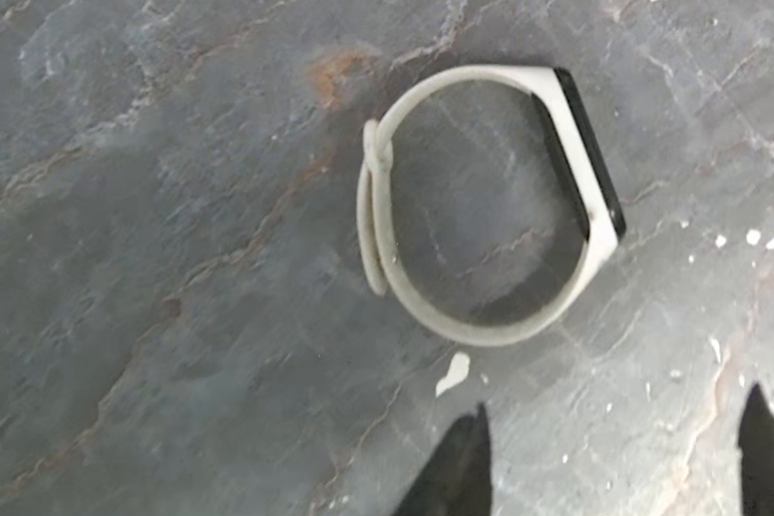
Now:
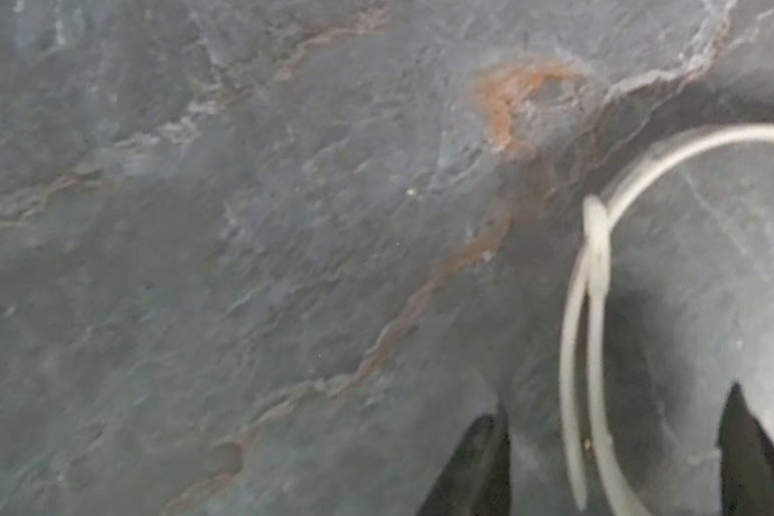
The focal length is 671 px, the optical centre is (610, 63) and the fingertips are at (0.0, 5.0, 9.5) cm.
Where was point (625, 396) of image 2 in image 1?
[413, 241]
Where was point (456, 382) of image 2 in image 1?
[309, 246]
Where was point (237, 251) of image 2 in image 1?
[169, 184]
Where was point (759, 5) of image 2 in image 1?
[481, 2]
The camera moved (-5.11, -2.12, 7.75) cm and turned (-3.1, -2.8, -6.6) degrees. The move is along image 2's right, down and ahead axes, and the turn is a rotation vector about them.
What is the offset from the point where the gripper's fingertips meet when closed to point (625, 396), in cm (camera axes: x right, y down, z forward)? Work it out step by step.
Match in image 1: (413, 241)
Lens distortion: small
Without the rotation = (413, 241) rotated by (3.1, 2.8, 6.6) degrees = (434, 179)
Disparity in y = 179 - 396 = -217 px
Pixels from centre = 179 - 63 = 116 px
Depth = (focal length · move down - pixels from centre · move ahead) / disparity = (671 · (-2.12) - 116 · 7.75) / (-217) = (-1422.52 - 899) / (-217) = -2321.52 / (-217) = 10.7 cm
Right of the camera ≈ 0.2 cm
Down from the camera ≈ 5.0 cm
Offset = (right, down, depth) - fingertips = (0.2, 5.0, 10.7) - (0.0, 5.0, 9.5) = (0.2, 0.0, 1.2) cm
Between the fingers? maybe
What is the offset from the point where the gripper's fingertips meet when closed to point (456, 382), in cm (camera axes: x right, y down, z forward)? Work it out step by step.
Match in image 1: (309, 246)
Lens distortion: small
Without the rotation = (309, 246) rotated by (3.1, 2.8, 6.6) degrees = (335, 172)
Disparity in y = 172 - 382 = -210 px
Pixels from centre = 172 - 63 = 109 px
Depth = (focal length · move down - pixels from centre · move ahead) / disparity = (671 · (-2.12) - 109 · 7.75) / (-210) = (-1422.52 - 844.75) / (-210) = -2267.27 / (-210) = 10.8 cm
Right of the camera ≈ -2.5 cm
Down from the camera ≈ 4.8 cm
Offset = (right, down, depth) - fingertips = (-2.5, 4.8, 10.8) - (0.0, 5.0, 9.5) = (-2.5, -0.2, 1.3) cm
Between the fingers? maybe
